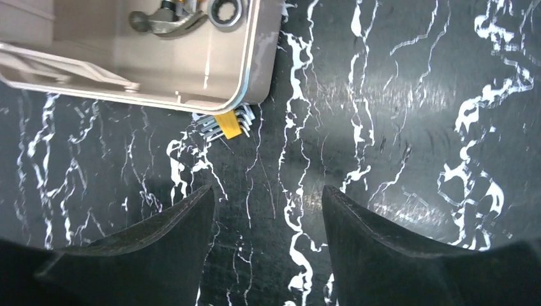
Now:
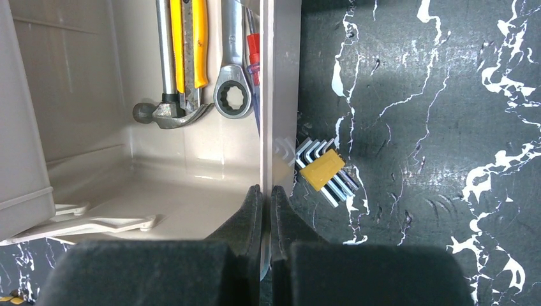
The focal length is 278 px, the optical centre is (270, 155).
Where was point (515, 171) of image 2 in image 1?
[497, 105]
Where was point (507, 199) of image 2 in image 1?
[490, 129]
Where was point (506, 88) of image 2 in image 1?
[493, 35]
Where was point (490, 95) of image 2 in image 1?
[480, 40]
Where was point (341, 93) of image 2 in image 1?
[359, 33]
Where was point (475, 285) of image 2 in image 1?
[462, 212]
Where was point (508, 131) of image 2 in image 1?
[492, 70]
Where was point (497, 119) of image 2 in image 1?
[484, 60]
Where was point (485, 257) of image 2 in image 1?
[471, 184]
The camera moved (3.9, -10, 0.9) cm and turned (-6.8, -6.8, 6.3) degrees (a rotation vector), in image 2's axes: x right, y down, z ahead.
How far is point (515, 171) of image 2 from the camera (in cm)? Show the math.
Match in image 1: (497, 105)
Lens distortion: small
With the camera's turn undone = (497, 105) rotated by (6.8, 6.8, -6.3) degrees = (558, 31)
Shift in y = 31 - 171 = -140 px
Pixels from centre = 31 - 155 = -124 px
Depth = (focal length * move down - pixels from centre * move ahead) / shift = (278 * (-10) - (-124) * 0.9) / (-140) = (-2780 - (-111.6)) / (-140) = -2668.4 / (-140) = 19.1 cm
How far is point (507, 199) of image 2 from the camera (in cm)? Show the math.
Match in image 1: (490, 129)
Lens distortion: small
With the camera's turn undone = (490, 129) rotated by (6.8, 6.8, -6.3) degrees = (549, 61)
Shift in y = 61 - 199 = -138 px
Pixels from centre = 61 - 155 = -94 px
Depth = (focal length * move down - pixels from centre * move ahead) / shift = (278 * (-10) - (-94) * 0.9) / (-138) = (-2780 - (-84.6)) / (-138) = -2695.4 / (-138) = 19.5 cm
